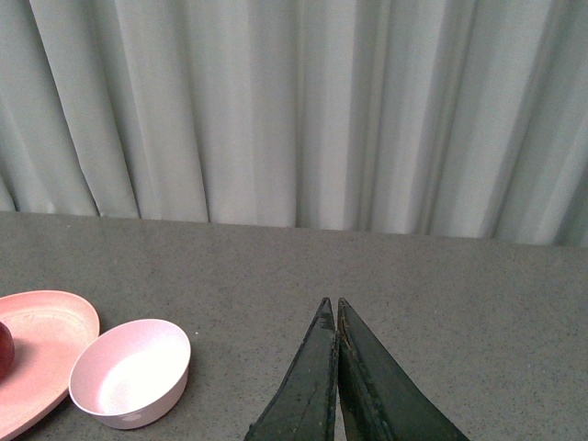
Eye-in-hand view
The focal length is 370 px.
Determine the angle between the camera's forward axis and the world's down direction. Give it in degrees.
60

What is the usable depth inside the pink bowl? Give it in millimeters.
44

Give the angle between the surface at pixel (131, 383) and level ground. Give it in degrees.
3

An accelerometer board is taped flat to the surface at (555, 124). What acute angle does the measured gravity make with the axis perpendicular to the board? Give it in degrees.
86

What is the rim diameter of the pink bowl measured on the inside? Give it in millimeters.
116

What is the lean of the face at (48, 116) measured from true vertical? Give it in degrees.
4

